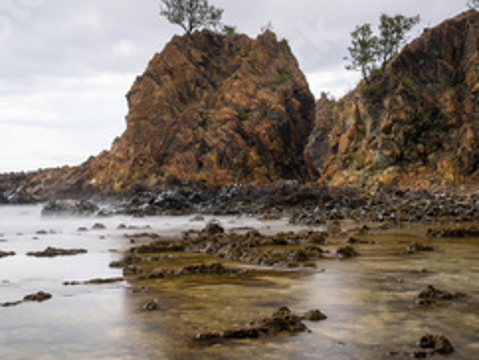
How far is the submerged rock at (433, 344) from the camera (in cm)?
360.4
